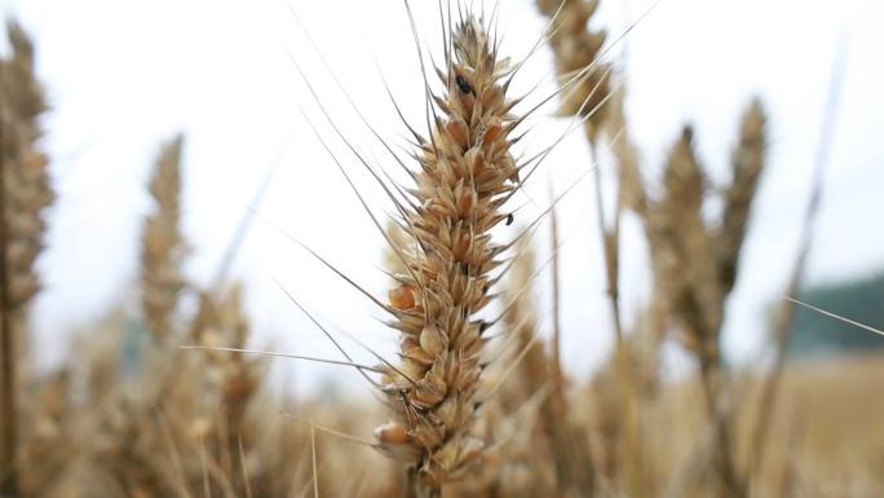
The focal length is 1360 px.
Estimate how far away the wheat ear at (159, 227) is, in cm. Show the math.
Edges: (163, 145), (162, 345)
Real size ≈ 6.4 cm
Apparent size = √((163 − 162)² + (345 − 145)²) = 200 px
Depth = focal length × real size / apparent size = 1360 × 6.4 / 200 = 43.5 cm
